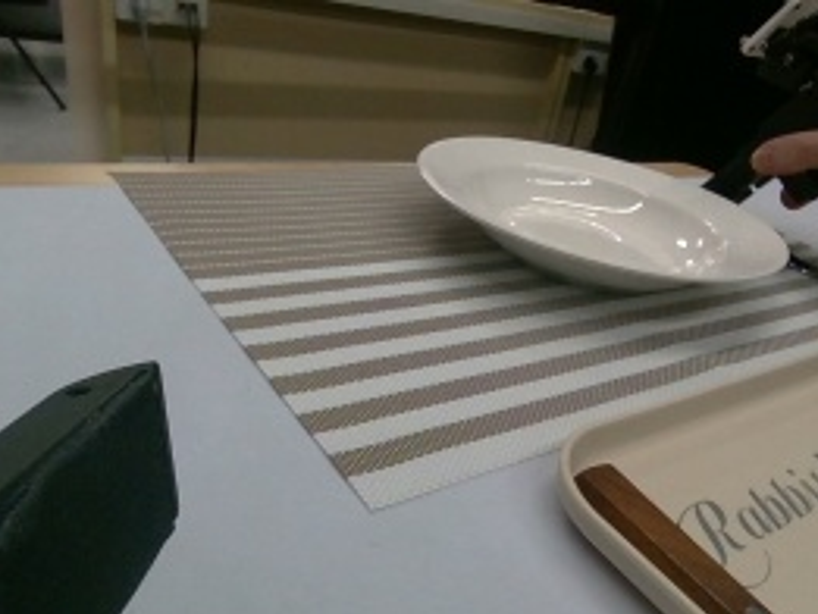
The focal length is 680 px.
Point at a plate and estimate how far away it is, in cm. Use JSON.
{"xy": [622, 227], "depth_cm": 44.6}
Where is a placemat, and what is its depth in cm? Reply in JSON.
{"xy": [443, 358], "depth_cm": 27.8}
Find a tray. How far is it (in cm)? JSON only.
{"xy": [731, 455], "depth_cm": 25.1}
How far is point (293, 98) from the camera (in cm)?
157.5
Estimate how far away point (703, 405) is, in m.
0.266
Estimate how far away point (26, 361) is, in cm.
22.8
